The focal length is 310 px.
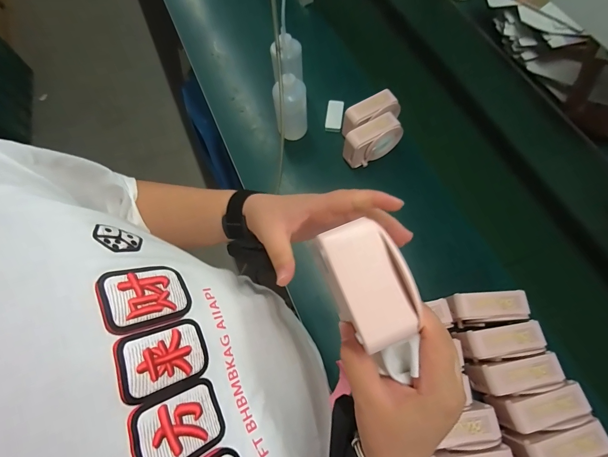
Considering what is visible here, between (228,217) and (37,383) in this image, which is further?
(228,217)

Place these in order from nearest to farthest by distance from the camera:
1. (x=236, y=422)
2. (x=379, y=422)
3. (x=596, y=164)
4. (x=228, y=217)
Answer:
1. (x=236, y=422)
2. (x=379, y=422)
3. (x=228, y=217)
4. (x=596, y=164)

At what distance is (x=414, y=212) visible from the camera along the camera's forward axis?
28.18 inches

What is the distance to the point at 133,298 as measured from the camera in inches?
7.92

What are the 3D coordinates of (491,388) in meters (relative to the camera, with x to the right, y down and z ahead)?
(0.306, 0.260, 0.509)

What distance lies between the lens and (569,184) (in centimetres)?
83.3

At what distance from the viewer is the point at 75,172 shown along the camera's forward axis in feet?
0.982

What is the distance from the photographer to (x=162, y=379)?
19.3 centimetres

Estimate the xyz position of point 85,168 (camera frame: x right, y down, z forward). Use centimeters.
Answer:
(-21.3, -5.8, 30.5)

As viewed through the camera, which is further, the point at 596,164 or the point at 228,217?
the point at 596,164

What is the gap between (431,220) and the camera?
2.321 feet

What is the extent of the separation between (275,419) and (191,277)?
0.126 m

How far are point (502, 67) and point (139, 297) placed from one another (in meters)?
1.077

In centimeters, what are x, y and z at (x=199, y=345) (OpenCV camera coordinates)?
(-7.2, 8.1, 21.6)

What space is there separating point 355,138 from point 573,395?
59.0 centimetres

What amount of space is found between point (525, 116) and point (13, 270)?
1080mm

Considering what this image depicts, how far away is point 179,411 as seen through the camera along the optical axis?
19.5 cm

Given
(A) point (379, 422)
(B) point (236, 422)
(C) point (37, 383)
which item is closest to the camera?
(C) point (37, 383)

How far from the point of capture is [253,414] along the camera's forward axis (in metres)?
0.222

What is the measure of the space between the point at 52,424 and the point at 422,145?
30.83 inches

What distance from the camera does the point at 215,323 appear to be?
0.764 feet

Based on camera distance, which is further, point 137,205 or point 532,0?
point 532,0

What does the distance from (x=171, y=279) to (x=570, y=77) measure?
1056 mm
